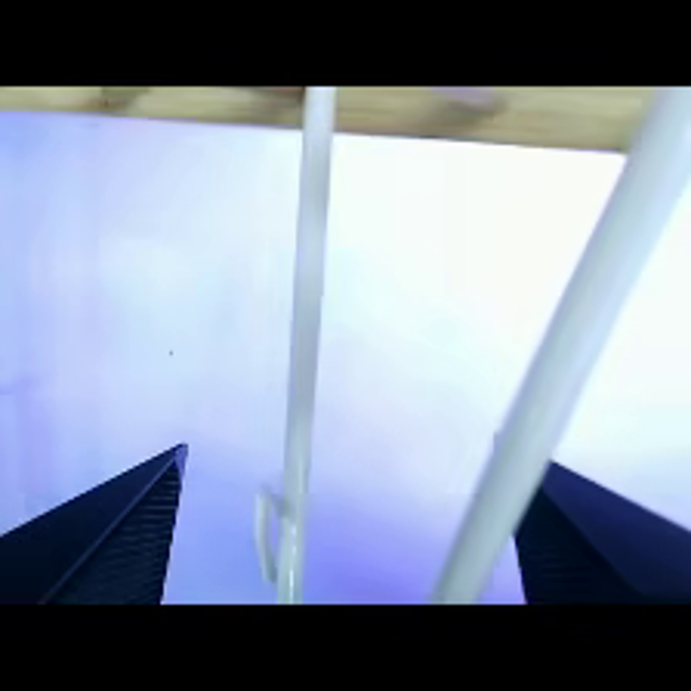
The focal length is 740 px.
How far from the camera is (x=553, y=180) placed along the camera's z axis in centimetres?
19.9

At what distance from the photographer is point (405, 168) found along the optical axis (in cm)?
21.1
